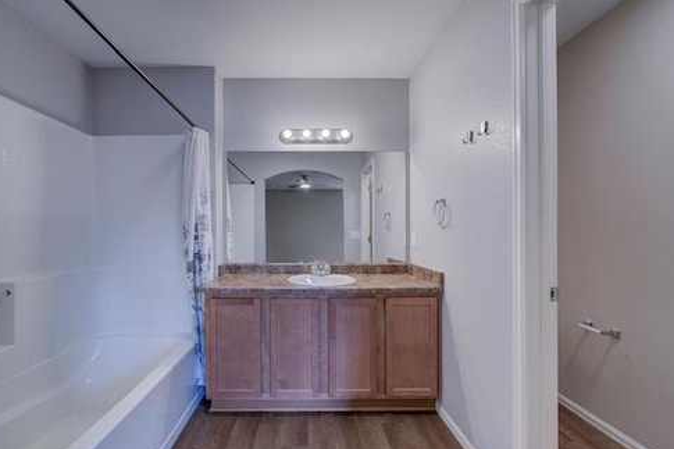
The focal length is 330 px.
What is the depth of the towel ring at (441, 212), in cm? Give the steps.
Edge pixels: (440, 198), (443, 227)
True size ≈ 19.5 cm
Size in pixels = √((443 − 440)² + (227 − 198)²) = 29 px
Distance from the camera = focal length × true size ÷ size in pixels = 330 × 19.5 ÷ 29 = 221.9 cm
